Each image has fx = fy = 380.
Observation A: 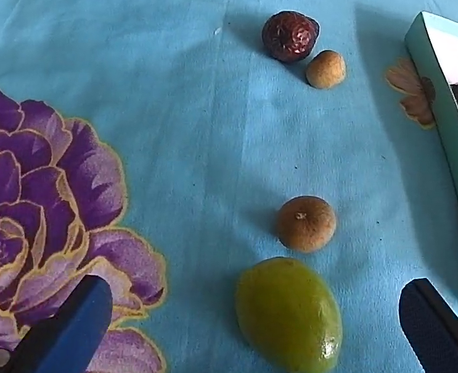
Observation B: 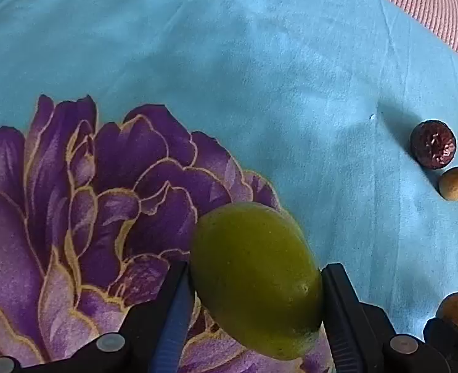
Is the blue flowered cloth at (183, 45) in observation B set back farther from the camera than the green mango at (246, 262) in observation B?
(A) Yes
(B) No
A
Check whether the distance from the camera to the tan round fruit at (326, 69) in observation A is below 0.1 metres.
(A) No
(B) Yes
A
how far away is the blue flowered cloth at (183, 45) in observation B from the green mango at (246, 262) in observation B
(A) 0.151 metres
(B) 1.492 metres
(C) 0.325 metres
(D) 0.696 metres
A
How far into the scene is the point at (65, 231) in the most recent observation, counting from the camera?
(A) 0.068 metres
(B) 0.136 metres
B
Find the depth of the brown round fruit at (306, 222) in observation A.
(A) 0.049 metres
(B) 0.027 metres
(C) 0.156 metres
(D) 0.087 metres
C
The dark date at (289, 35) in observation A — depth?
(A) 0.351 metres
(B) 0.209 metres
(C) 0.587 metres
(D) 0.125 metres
B
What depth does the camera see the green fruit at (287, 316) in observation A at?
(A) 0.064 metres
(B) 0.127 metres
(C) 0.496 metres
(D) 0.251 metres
B
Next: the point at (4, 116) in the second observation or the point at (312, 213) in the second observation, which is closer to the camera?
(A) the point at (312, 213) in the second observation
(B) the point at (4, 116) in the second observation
B
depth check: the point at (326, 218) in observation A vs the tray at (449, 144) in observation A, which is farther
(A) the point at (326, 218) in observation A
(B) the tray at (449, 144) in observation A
B
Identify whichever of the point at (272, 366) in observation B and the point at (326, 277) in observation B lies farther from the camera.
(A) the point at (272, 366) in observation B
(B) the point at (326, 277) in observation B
A
